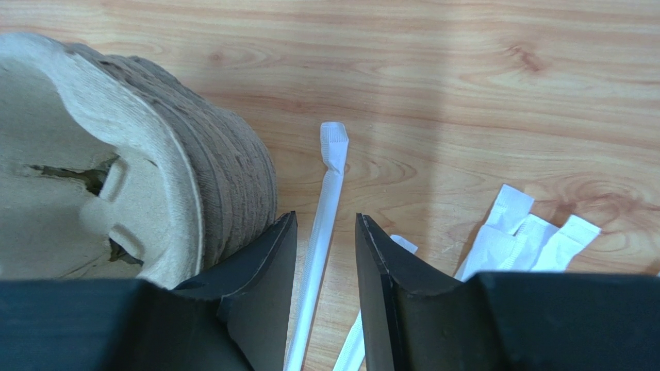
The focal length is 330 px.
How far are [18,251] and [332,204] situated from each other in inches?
5.07

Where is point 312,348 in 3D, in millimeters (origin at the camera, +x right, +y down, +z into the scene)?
(-7, 88, 178)

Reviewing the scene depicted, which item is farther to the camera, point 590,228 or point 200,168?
point 590,228

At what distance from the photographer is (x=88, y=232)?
14.4cm

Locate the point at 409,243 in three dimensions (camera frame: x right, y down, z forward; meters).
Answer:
(0.040, 0.028, 0.158)

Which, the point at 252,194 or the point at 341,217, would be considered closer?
the point at 252,194

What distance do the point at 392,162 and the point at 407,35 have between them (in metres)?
0.058

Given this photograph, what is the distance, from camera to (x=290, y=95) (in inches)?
6.64

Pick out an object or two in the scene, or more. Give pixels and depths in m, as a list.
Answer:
- cup carrier (155, 131): 0.087 m
- wrapped straw (331, 185): 0.166 m

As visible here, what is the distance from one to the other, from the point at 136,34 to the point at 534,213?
227 millimetres

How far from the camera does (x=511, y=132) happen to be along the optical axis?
0.144 meters

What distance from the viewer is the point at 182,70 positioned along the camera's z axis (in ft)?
0.599

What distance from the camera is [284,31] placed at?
16.6cm

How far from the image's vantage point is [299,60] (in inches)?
6.52

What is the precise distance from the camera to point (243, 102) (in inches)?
6.90

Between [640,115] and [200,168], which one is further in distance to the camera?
[640,115]

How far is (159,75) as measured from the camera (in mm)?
113

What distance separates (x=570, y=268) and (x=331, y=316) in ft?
0.369
